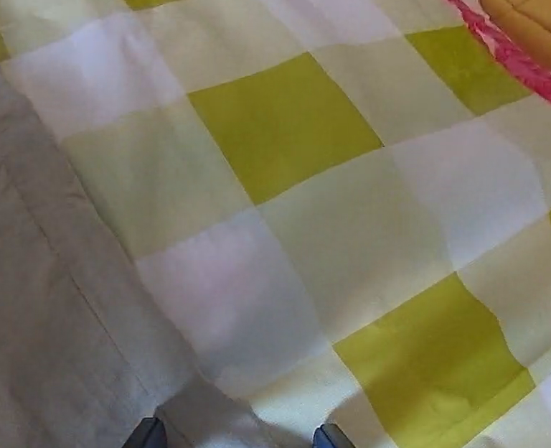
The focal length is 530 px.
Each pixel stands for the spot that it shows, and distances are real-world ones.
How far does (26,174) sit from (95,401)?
0.077 meters

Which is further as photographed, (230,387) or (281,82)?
(281,82)

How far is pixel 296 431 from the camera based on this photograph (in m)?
0.136

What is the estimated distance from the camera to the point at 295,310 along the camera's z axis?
0.153 meters

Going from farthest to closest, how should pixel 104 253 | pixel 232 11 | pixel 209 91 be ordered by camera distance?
pixel 232 11 > pixel 209 91 > pixel 104 253

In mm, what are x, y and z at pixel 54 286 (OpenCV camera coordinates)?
(-63, 17, 144)

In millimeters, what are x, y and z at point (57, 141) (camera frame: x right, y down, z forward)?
(-71, -29, 167)

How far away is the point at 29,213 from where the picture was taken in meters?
0.153

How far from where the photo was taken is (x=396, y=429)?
0.140m

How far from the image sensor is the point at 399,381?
0.484 feet

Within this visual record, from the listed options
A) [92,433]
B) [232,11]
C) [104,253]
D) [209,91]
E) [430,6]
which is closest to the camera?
[92,433]

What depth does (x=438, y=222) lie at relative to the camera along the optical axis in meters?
0.177

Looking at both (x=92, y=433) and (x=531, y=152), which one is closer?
(x=92, y=433)

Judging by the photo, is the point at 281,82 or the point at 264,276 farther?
the point at 281,82

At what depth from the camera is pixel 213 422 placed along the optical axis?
134 mm

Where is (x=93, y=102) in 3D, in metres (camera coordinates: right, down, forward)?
(-0.062, -0.044, 0.177)

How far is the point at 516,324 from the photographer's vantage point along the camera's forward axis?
0.163 m

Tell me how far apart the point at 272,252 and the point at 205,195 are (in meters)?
0.028

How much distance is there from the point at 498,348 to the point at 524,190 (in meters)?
0.068

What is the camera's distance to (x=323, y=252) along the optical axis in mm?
164

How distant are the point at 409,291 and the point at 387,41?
11.6cm

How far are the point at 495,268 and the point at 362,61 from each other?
97 mm
